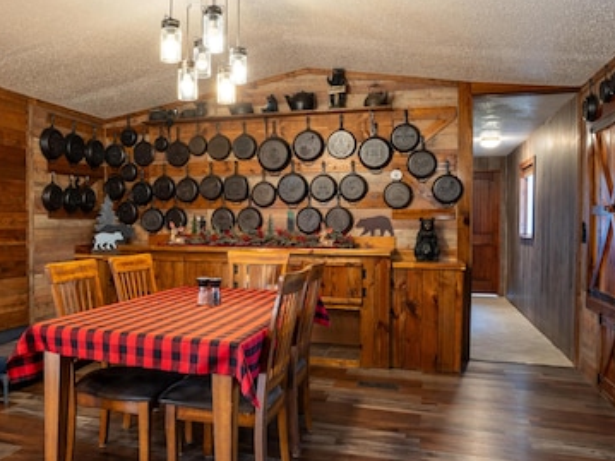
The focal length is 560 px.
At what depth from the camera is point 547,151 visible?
6389mm

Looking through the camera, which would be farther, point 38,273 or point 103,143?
point 103,143

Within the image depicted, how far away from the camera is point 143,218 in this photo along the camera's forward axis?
558 centimetres

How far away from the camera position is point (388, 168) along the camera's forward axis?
5163mm

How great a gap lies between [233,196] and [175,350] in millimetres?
3358

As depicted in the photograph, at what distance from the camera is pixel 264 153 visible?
17.3 feet

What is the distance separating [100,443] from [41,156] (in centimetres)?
291

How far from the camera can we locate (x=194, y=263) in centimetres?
499

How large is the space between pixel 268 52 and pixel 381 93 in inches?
43.1

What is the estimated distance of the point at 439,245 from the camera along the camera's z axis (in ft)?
16.6

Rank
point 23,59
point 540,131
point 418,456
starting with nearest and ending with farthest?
point 418,456 < point 23,59 < point 540,131

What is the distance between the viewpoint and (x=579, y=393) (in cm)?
424

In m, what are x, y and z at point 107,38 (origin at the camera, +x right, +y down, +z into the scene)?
(-1.38, -1.32, 3.71)

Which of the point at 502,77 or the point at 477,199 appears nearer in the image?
the point at 502,77

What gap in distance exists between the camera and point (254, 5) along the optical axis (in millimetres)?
3539

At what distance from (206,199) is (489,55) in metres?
2.75

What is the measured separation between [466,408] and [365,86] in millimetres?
2863

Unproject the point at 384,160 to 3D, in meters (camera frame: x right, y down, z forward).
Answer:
(0.66, -0.62, 5.09)

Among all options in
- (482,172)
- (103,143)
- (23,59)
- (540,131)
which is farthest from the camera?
(482,172)

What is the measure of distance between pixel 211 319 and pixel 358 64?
3.03m

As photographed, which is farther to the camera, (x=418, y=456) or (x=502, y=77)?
(x=502, y=77)

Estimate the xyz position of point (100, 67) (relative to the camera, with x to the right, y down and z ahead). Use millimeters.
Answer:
(-1628, -1280, 4222)

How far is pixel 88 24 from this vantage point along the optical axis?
3.43 m
